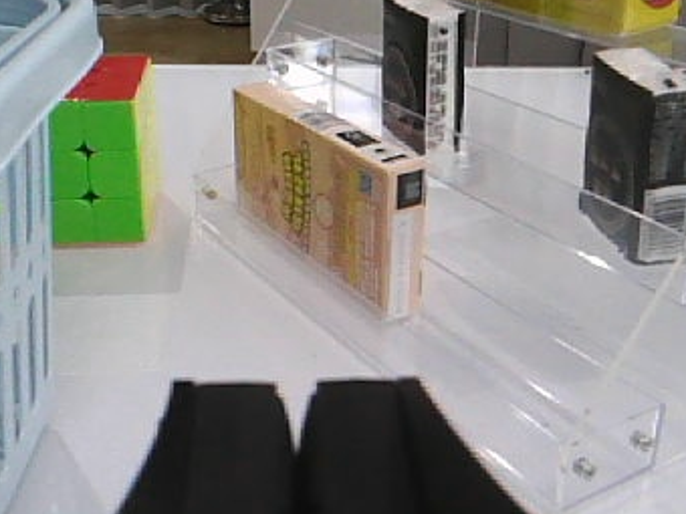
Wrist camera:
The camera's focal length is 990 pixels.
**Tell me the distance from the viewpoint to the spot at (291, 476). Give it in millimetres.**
about 98 millimetres

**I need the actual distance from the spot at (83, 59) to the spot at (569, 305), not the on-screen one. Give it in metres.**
about 0.303 metres

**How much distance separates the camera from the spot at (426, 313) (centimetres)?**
about 52.0 centimetres

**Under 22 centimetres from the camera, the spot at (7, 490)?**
no

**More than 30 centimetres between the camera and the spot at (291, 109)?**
yes

